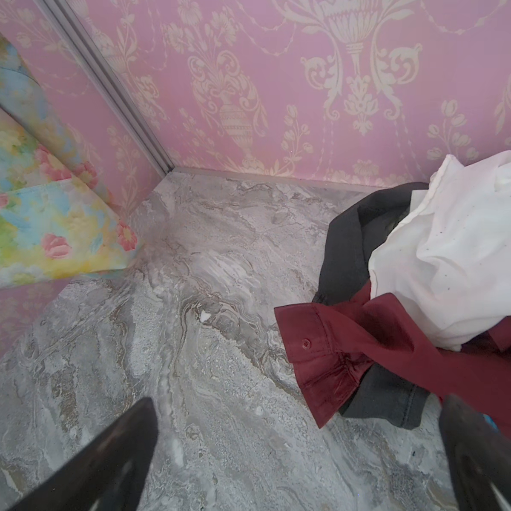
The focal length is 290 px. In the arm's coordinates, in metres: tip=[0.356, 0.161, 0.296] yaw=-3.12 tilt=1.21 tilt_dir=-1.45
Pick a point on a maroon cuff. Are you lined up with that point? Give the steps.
Maroon cuff: pixel (320, 354)
Where the gripper would land, going straight down: (361, 487)
Error right in the picture ≈ -0.023 m
Error up in the picture ≈ 0.109 m
Picture right, in the arm's axes = (cos(yaw), sin(yaw)) = (cos(-3.12), sin(-3.12)) = (-1.000, -0.022)
Picture up, in the arm's axes = (-sin(yaw), cos(yaw)) = (0.022, -1.000)
Move = error right * picture right + error up * picture up = -0.023 * (-1.000, -0.022) + 0.109 * (0.022, -1.000) = (0.025, -0.108) m
Target = tip + move = (0.356, 0.161) + (0.025, -0.108) = (0.381, 0.053) m
Distance to move = sqrt(0.025^2 + (-0.108)^2) = 0.111 m
Lined up (within 0.02 m)? 0.111 >= 0.02, so no
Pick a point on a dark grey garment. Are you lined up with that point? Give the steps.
Dark grey garment: pixel (345, 247)
Where the gripper would land, going straight down: (361, 487)
Error right in the picture ≈ 0.024 m (measured parallel to the ground, though from here the point appears left of the landing spot)
Error up in the picture ≈ 0.272 m
Picture right, in the arm's axes = (cos(yaw), sin(yaw)) = (cos(-3.12), sin(-3.12)) = (-1.000, -0.022)
Picture up, in the arm's axes = (-sin(yaw), cos(yaw)) = (0.022, -1.000)
Move = error right * picture right + error up * picture up = 0.024 * (-1.000, -0.022) + 0.272 * (0.022, -1.000) = (-0.018, -0.273) m
Target = tip + move = (0.356, 0.161) + (-0.018, -0.273) = (0.338, -0.112) m
Distance to move = sqrt((-0.018)^2 + (-0.273)^2) = 0.274 m
Lined up (within 0.02 m)? 0.274 >= 0.02, so no
